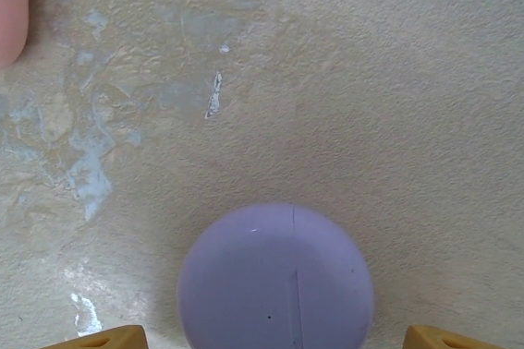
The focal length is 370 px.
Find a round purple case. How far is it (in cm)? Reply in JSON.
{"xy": [276, 297], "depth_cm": 8.4}
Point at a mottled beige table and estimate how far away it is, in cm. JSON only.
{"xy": [440, 130], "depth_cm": 9.4}
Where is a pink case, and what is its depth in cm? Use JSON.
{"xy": [0, 28], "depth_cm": 8.7}
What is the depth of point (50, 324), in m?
0.114
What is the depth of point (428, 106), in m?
0.093
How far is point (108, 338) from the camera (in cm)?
8.3
